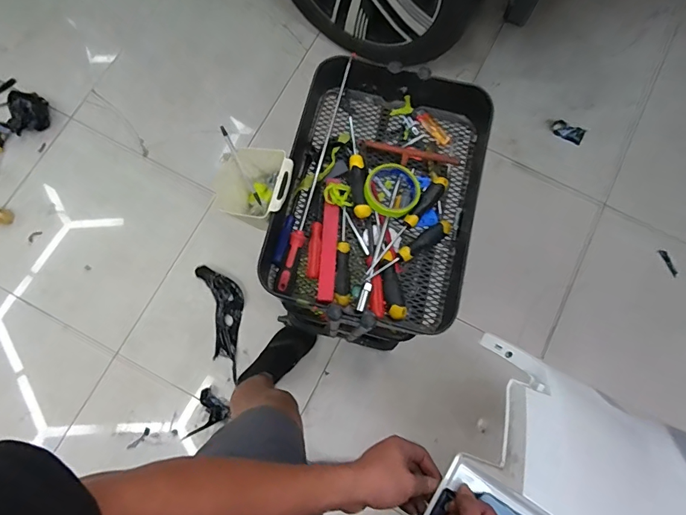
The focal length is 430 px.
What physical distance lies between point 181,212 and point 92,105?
1.798 ft

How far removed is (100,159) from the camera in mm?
1541

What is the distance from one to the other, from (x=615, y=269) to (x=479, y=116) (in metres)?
1.143

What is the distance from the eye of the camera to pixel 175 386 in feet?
4.413

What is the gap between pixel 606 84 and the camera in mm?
1574

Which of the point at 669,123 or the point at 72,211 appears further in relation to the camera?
the point at 669,123

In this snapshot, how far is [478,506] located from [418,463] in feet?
0.273

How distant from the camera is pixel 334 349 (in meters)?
1.362

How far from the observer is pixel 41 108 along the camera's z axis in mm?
1514

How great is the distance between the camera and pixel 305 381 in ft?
4.463

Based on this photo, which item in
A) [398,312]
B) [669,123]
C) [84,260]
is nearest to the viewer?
[398,312]

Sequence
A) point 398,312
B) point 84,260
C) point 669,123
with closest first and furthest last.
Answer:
point 398,312 → point 84,260 → point 669,123

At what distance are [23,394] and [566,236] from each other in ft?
6.054

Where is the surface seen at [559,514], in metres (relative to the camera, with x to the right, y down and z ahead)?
(0.367, 0.434, 0.724)

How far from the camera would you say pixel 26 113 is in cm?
148.3

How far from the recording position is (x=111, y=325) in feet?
4.566

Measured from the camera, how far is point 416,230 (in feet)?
2.419

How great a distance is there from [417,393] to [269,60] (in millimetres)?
1290

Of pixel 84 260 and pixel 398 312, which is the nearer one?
pixel 398 312

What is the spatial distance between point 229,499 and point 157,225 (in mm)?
1283

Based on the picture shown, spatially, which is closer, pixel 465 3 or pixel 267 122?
pixel 465 3

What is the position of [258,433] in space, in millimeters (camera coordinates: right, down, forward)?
(-141, 293, 711)

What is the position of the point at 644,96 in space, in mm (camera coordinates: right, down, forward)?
(1136, -609, 1615)
